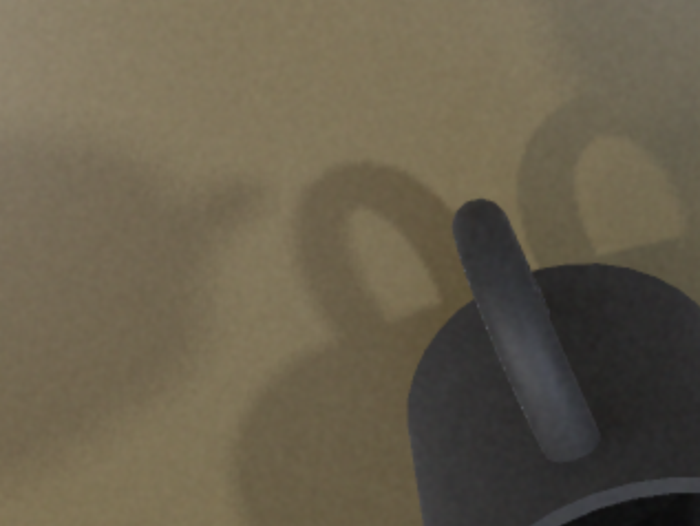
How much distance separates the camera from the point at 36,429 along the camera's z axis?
0.897 feet

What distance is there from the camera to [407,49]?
239 millimetres

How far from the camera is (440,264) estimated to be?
25.9cm

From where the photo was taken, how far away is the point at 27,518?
0.932 ft

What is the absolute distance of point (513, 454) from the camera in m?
0.211

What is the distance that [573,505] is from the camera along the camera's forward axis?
19.3cm

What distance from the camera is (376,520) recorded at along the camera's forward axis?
0.288 meters

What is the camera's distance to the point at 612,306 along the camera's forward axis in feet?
0.798

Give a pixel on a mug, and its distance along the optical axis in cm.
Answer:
[584,463], 19.9 cm
